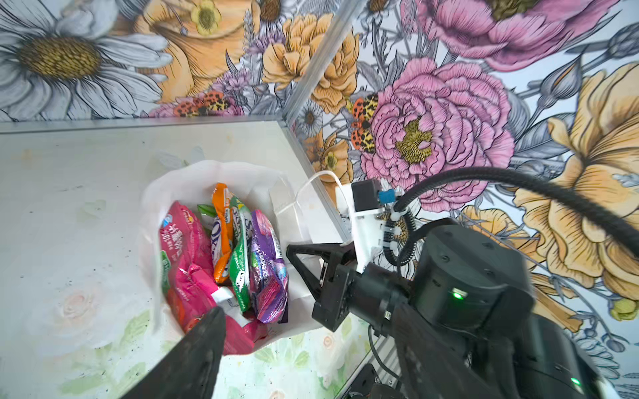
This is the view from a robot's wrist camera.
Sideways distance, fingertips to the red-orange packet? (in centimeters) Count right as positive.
-11.1
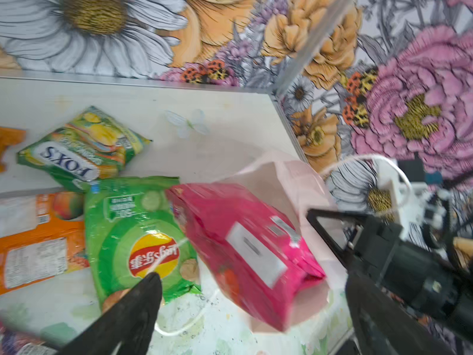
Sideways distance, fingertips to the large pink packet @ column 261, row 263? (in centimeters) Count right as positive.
0.6
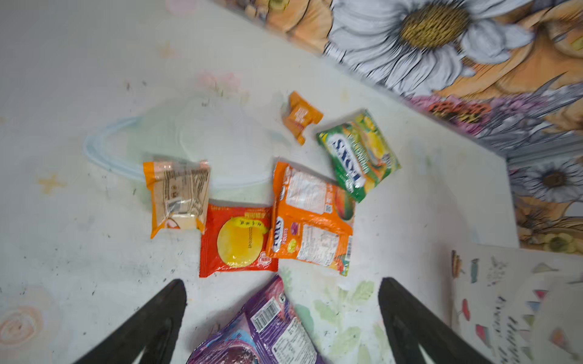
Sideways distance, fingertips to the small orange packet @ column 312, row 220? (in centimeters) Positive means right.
4.5
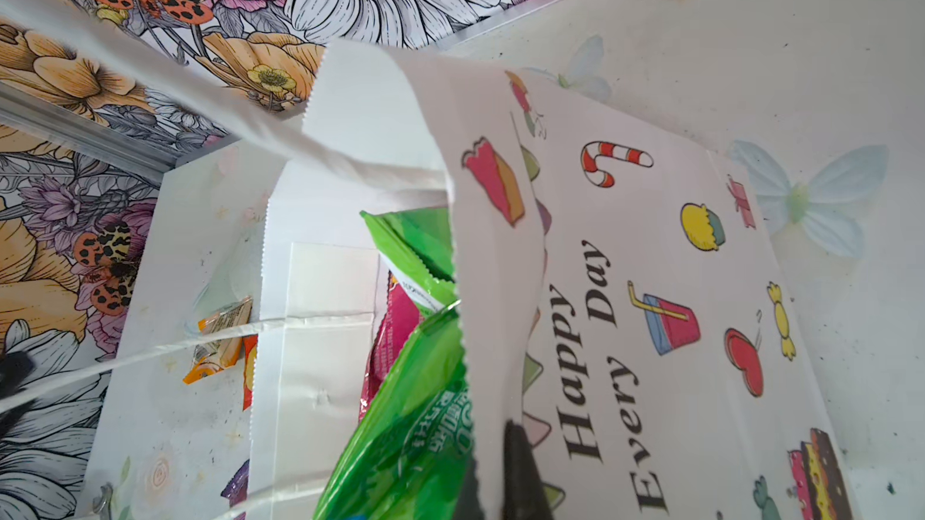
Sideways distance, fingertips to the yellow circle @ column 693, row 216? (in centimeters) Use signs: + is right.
10.2
